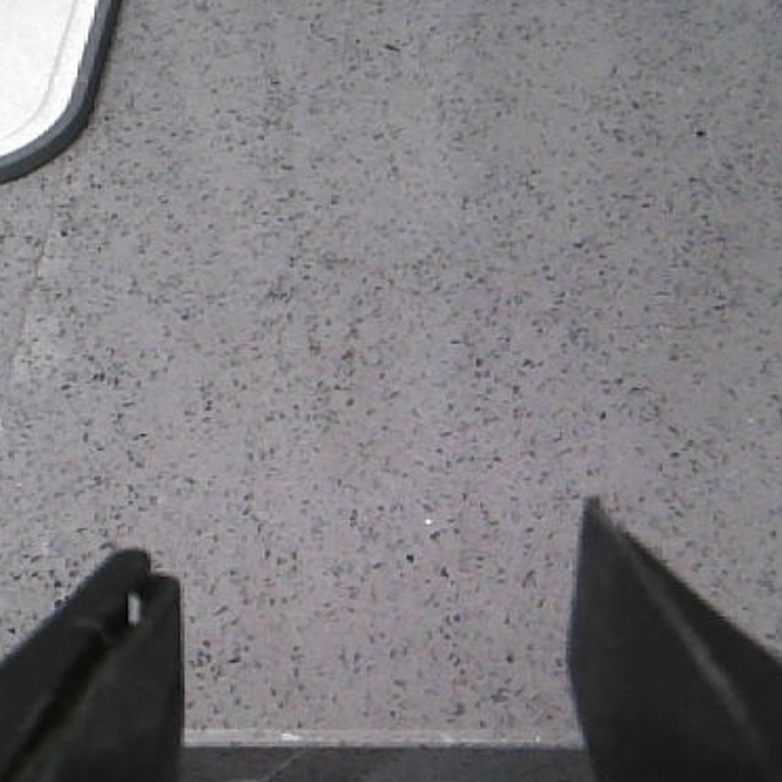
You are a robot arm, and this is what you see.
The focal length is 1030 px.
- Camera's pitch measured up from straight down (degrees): 34 degrees
